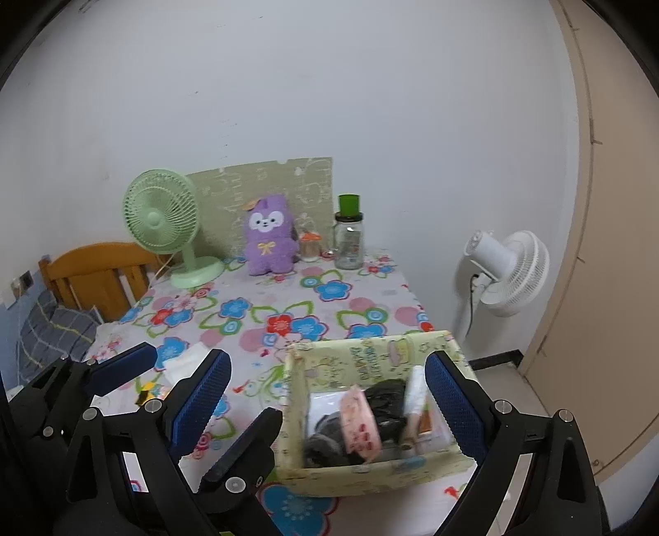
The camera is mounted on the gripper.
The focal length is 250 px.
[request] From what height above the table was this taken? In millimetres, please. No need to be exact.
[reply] Approx. 292 mm.
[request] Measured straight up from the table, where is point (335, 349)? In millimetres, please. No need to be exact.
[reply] Approx. 91 mm.
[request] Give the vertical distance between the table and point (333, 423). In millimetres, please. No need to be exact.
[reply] Approx. 41 mm.
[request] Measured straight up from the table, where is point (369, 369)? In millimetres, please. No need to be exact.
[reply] Approx. 54 mm.
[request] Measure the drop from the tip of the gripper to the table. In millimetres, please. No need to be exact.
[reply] Approx. 197 mm.
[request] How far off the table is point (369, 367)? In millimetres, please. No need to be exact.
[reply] Approx. 59 mm.
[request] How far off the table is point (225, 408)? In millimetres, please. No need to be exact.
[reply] Approx. 0 mm.
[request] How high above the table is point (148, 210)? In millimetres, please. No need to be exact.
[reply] Approx. 231 mm.
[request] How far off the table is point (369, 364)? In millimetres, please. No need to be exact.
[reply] Approx. 63 mm.
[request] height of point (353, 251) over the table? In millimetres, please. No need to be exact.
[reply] Approx. 51 mm.
